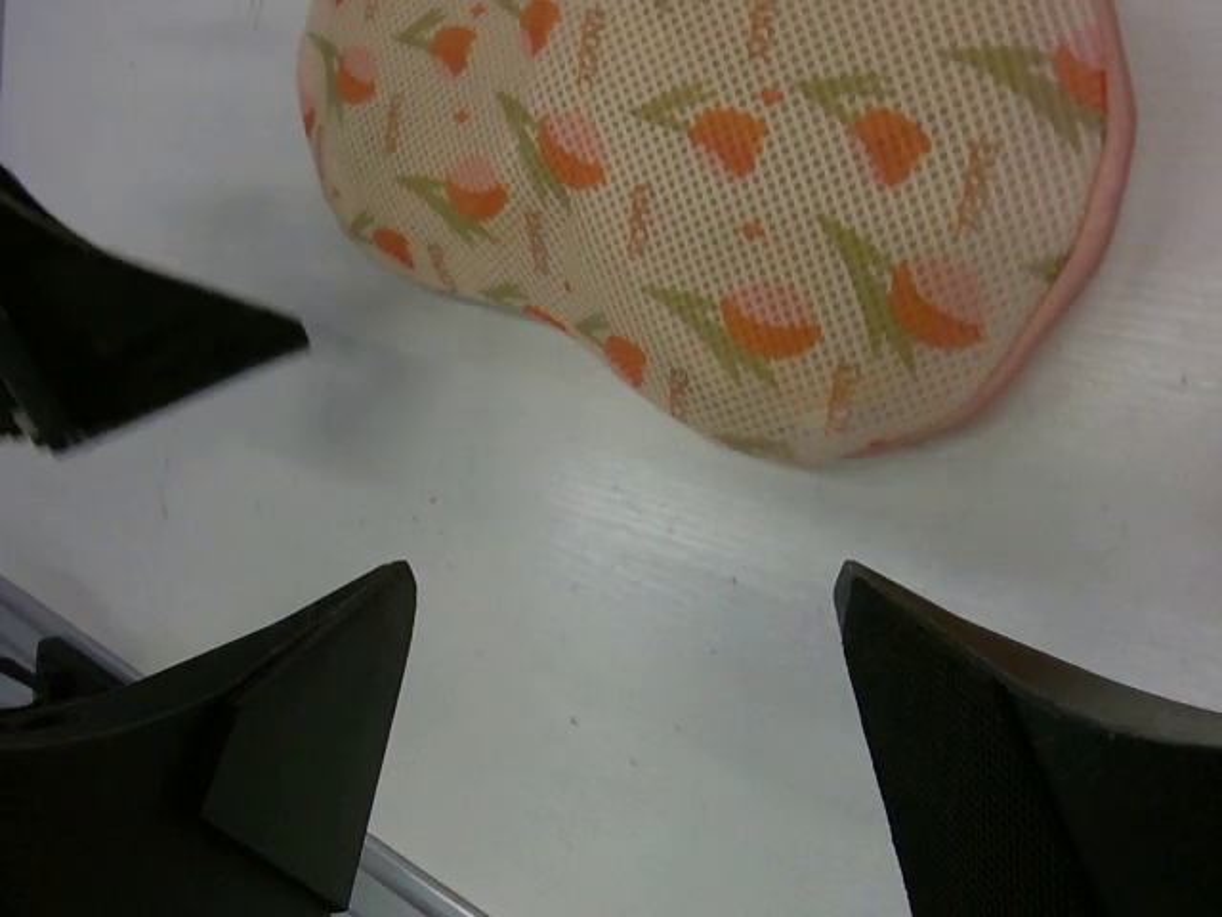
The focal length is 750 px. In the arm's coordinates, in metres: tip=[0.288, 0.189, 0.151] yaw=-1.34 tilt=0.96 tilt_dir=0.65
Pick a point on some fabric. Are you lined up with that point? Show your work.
Fabric: at (816, 214)
Spot straight below the gripper: (820, 511)
Gap right in the image ≈ 0.016 m
Gap up in the image ≈ 0.088 m
Image right, in the arm's axes = (cos(yaw), sin(yaw)) = (cos(-1.34), sin(-1.34)) = (0.229, -0.973)
Image up, in the arm's axes = (-sin(yaw), cos(yaw)) = (0.973, 0.229)
Move = gap right · image right + gap up · image up = 0.016 · (0.229, -0.973) + 0.088 · (0.973, 0.229) = (0.089, 0.005) m
Target = tip + move = (0.288, 0.189) + (0.089, 0.005) = (0.377, 0.194) m
Distance to move = √(0.089² + 0.005²) = 0.089 m
Lined up (within 0.02 m)? 0.089 ≥ 0.02, so no
